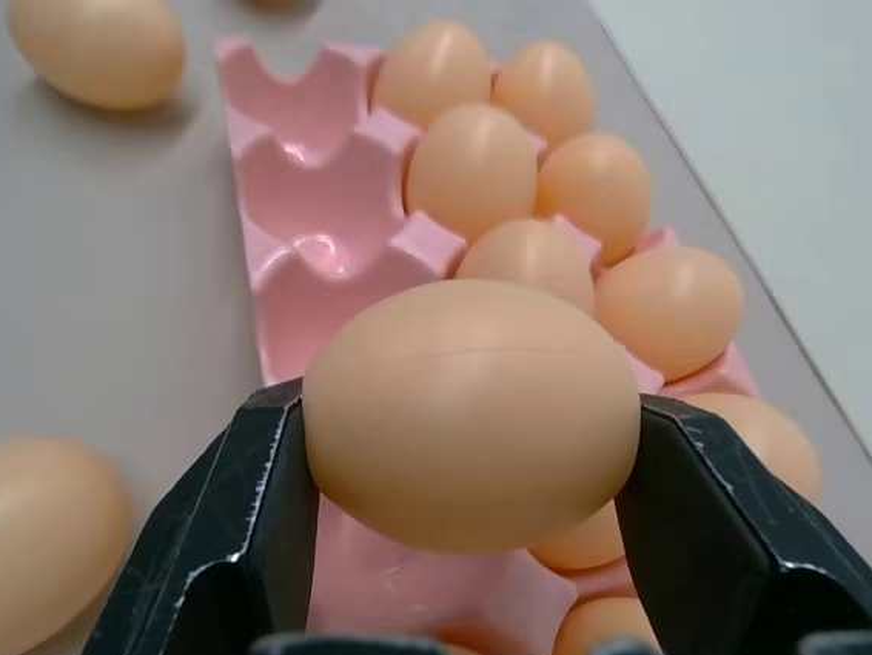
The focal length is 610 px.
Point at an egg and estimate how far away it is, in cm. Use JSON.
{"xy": [33, 512], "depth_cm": 10.5}
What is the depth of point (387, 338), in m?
0.08
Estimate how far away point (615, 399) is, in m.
0.08
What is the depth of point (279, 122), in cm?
20.7
